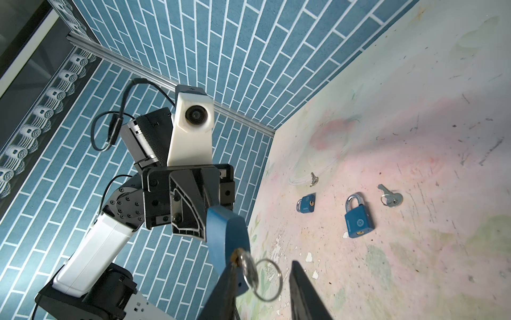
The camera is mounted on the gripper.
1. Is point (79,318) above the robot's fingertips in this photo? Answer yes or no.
No
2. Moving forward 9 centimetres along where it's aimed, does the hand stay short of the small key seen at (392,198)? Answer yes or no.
Yes
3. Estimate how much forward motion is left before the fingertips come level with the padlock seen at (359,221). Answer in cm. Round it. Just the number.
14
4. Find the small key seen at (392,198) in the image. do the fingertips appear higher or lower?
Lower
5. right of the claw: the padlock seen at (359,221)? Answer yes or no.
Yes
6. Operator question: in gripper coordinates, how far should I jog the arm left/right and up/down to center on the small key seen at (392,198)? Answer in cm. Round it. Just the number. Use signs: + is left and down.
(-18, 6)
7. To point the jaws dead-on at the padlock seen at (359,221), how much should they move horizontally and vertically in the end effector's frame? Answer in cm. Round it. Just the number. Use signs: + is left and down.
(-15, 10)
